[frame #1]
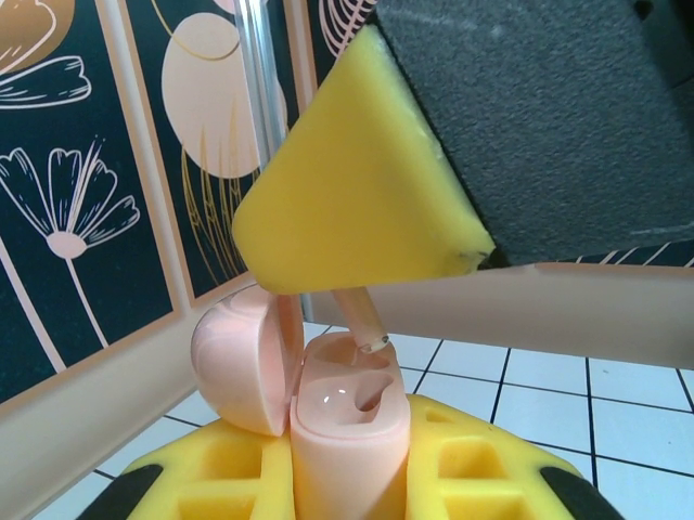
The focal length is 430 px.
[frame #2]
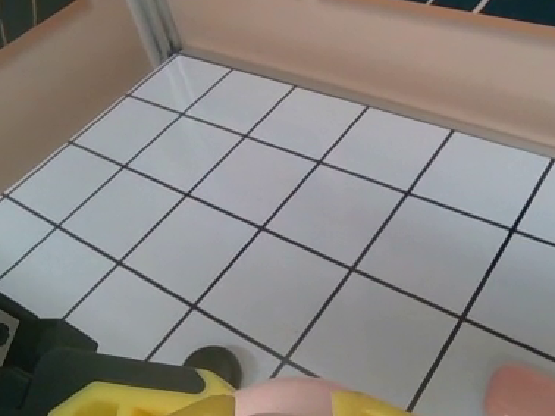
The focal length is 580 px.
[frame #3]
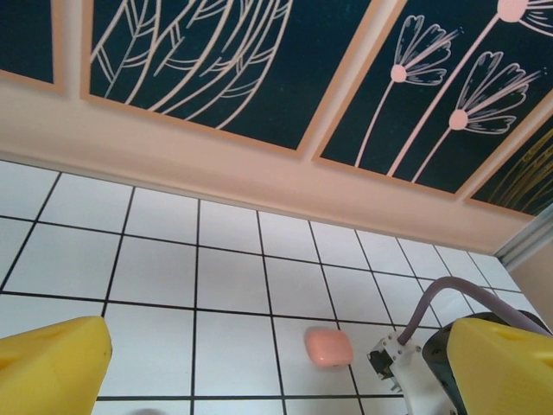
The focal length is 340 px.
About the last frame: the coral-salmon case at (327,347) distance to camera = 42.2 centimeters.
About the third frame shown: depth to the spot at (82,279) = 38.6 centimeters.
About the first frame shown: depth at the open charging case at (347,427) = 6.9 centimeters.
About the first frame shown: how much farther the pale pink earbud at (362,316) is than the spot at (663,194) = 2.5 centimeters.
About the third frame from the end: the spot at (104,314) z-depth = 52.3 centimeters.
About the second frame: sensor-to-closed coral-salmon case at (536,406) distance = 37.5 centimeters.
